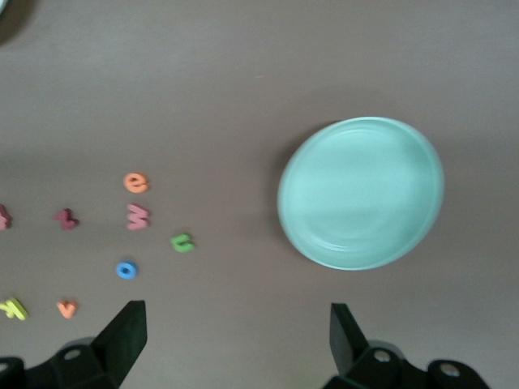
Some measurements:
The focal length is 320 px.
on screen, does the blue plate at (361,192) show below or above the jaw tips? above
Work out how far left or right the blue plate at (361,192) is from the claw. 14.1 centimetres to the right
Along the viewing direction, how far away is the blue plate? 40.1 centimetres
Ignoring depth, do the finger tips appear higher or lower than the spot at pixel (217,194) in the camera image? lower
